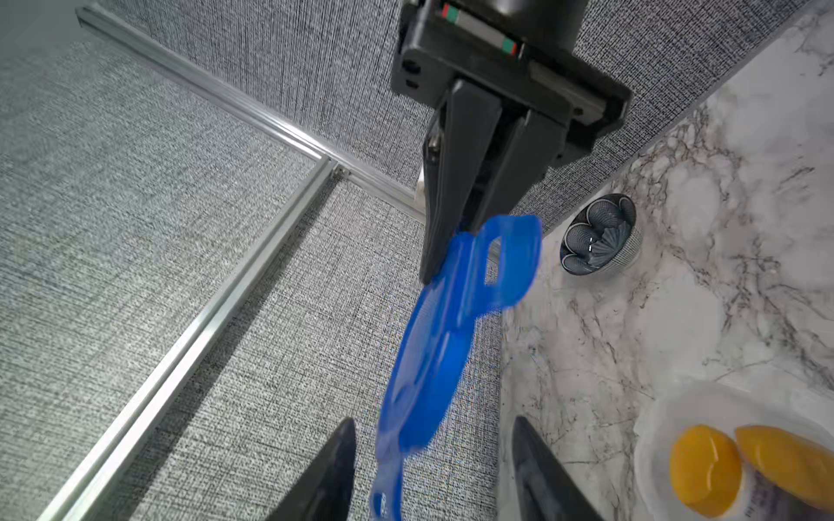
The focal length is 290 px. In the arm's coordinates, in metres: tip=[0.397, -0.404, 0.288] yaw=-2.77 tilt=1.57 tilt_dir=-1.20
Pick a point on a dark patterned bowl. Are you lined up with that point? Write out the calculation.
Dark patterned bowl: at (599, 235)
Where the gripper would land if lowered vertically: below the image
Gap right in the image ≈ 0.069 m
Gap up in the image ≈ 0.336 m
Image right, in the arm's axes = (cos(yaw), sin(yaw)) = (cos(-2.77), sin(-2.77)) = (-0.932, -0.363)
Image up, in the arm's axes = (-sin(yaw), cos(yaw)) = (0.363, -0.932)
Move = gap right · image right + gap up · image up = 0.069 · (-0.932, -0.363) + 0.336 · (0.363, -0.932) = (0.058, -0.338) m
Target = tip + move = (0.397, -0.404) + (0.058, -0.338) = (0.455, -0.742) m
Distance to move = √(0.058² + (-0.338)²) = 0.343 m
Lined up (within 0.02 m)? 0.343 ≥ 0.02, so no
